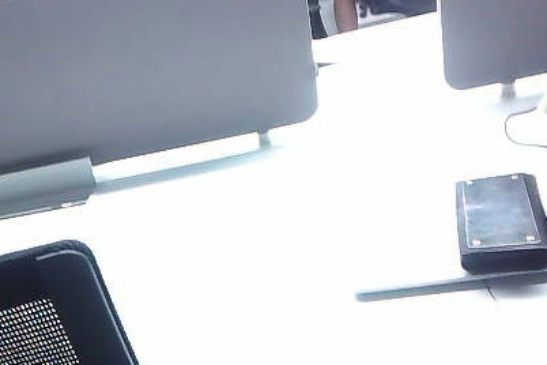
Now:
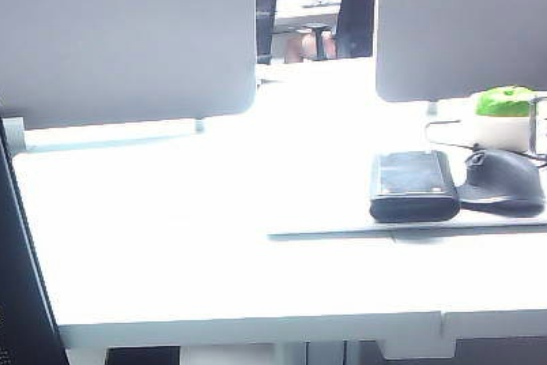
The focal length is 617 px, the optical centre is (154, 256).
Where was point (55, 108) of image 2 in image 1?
[119, 143]
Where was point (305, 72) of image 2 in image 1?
[364, 45]
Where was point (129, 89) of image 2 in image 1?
[190, 115]
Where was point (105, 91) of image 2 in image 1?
[166, 121]
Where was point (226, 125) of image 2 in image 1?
[291, 135]
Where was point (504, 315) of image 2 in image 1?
out of view
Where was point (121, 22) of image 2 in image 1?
[175, 53]
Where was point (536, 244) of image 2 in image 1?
out of view
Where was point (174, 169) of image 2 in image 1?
[248, 205]
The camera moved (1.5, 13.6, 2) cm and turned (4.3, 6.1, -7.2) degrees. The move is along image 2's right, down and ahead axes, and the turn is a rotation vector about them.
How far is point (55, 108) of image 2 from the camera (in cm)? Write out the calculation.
In image 1: (119, 143)
Lens distortion: small
With the camera's turn undone = (119, 143) rotated by (-4.3, -6.1, 7.2) degrees = (65, 182)
Disparity in y = 182 − 108 = 74 px
Pixels from centre = 182 − 256 = -74 px
Depth = (focal length × move down − pixels from centre × move ahead) ÷ disparity = (617 × 13.6 − (-74) × 2) ÷ 74 = (8391.2 − (-148)) ÷ 74 = 8539.2 ÷ 74 = 115.4 cm
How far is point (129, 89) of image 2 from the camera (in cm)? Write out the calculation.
In image 1: (190, 115)
Lens distortion: small
With the camera's turn undone = (190, 115) rotated by (-4.3, -6.1, 7.2) degrees = (139, 165)
Disparity in y = 165 − 89 = 76 px
Pixels from centre = 165 − 256 = -91 px
Depth = (focal length × move down − pixels from centre × move ahead) ÷ disparity = (617 × 13.6 − (-91) × 2) ÷ 76 = (8391.2 − (-182)) ÷ 76 = 8573.2 ÷ 76 = 112.8 cm
